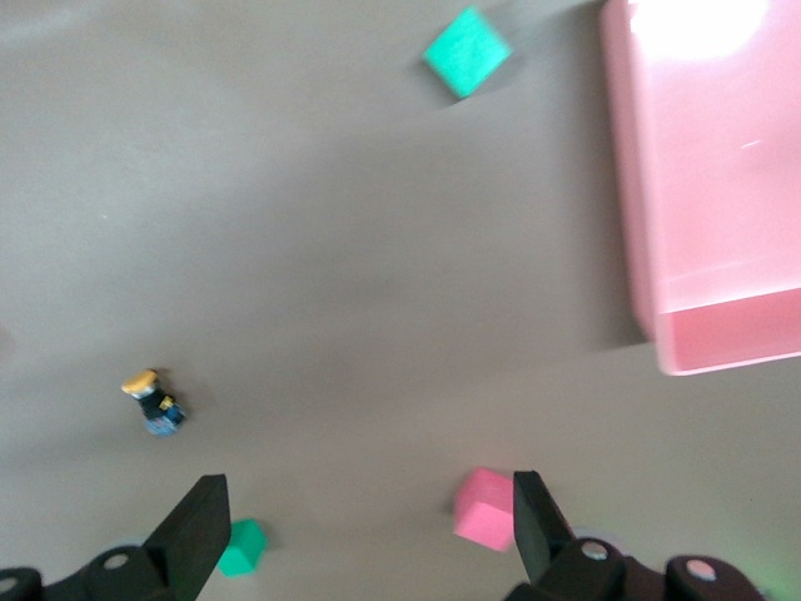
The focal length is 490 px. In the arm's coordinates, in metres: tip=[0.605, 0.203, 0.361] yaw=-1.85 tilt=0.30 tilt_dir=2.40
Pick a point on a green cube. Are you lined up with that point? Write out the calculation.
Green cube: at (468, 50)
Spot straight below the gripper: (437, 227)
Offset right in the picture ≈ 0.025 m
Offset up in the picture ≈ 0.158 m
Picture right, in the arm's axes = (cos(yaw), sin(yaw)) = (cos(-1.85), sin(-1.85)) = (-0.276, -0.961)
Picture up, in the arm's axes = (-sin(yaw), cos(yaw)) = (0.961, -0.276)
Move = offset right × picture right + offset up × picture up = 0.025 × (-0.276, -0.961) + 0.158 × (0.961, -0.276) = (0.145, -0.068) m
Goal = tip + move = (0.605, 0.203) + (0.145, -0.068) = (0.750, 0.135) m
Distance to move = √(0.145² + (-0.068)²) = 0.160 m
Lined up (within 0.02 m)? 0.160 ≥ 0.02, so no
